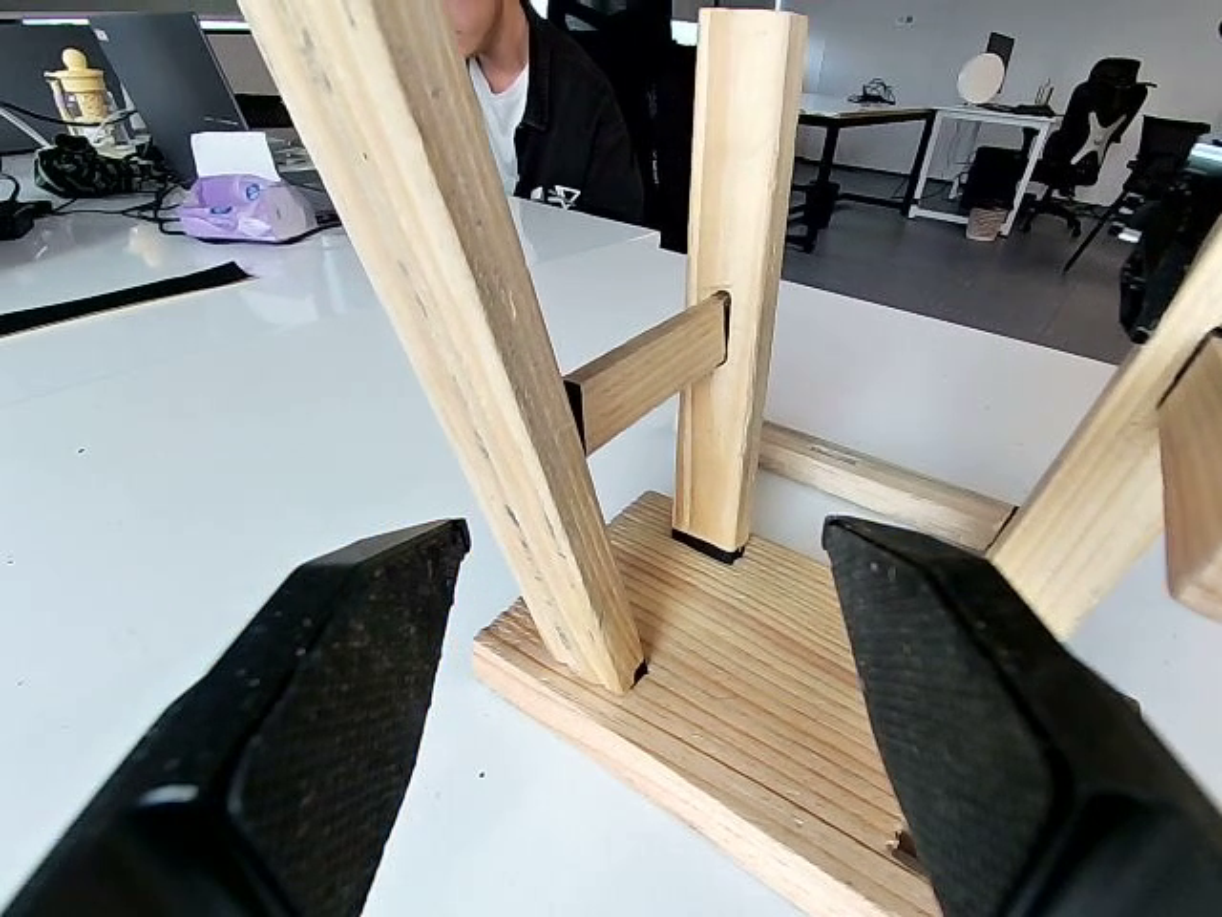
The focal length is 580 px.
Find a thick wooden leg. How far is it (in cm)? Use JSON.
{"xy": [753, 48], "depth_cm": 18.2}
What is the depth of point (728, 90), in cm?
19.0
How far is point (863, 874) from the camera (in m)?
0.17
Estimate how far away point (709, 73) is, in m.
0.19
